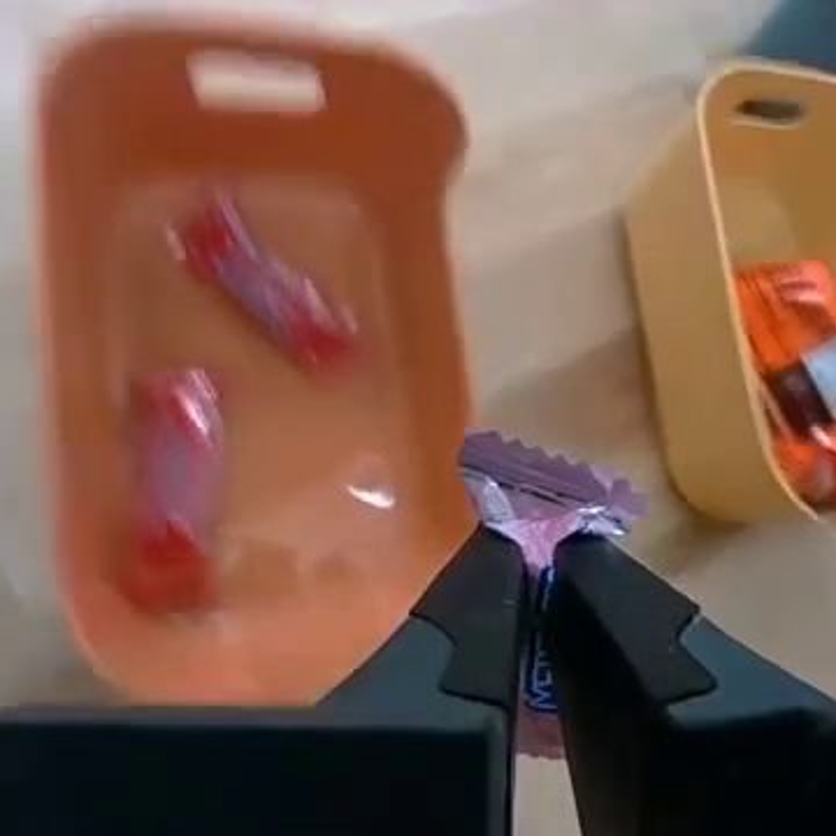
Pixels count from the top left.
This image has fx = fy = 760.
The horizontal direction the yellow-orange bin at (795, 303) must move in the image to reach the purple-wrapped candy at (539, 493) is left.
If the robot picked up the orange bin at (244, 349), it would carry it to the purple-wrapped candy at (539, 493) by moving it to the right in the frame.
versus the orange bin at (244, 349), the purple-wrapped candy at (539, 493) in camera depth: closer
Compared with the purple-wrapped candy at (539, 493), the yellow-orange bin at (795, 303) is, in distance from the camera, farther.
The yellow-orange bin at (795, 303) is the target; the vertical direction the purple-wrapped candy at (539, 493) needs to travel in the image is up.
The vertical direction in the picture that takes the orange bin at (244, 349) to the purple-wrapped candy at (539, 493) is down.
